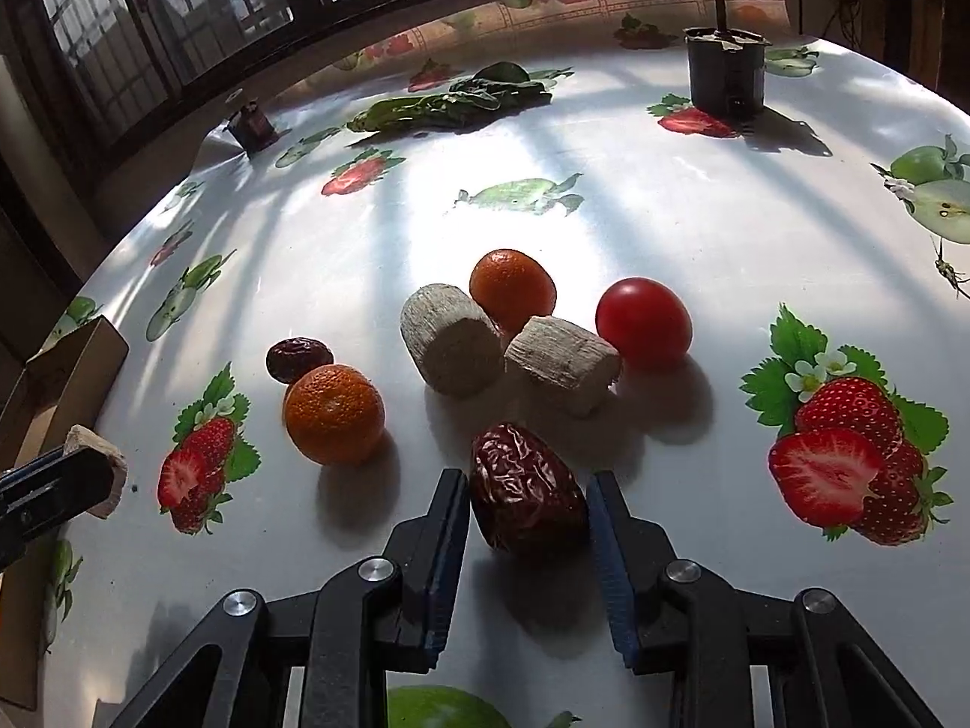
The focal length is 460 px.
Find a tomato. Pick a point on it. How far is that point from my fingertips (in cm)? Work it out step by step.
Where the fingertips would meet: at (526, 489), depth ≈ 12.9 cm
Tomato: at (643, 322), depth ≈ 13.8 cm
Forward = object depth − fingertip depth = 13.8 − 12.9 = 0.9 cm
Right of the fingertips ≈ 3.6 cm
Down from the fingertips ≈ -4.9 cm
Total distance = √(forward² + right² + down²) = √(0.9² + 3.6² + (-4.9)²) = 6.1 cm
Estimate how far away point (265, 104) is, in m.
0.580
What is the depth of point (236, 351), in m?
0.221
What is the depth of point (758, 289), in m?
0.167
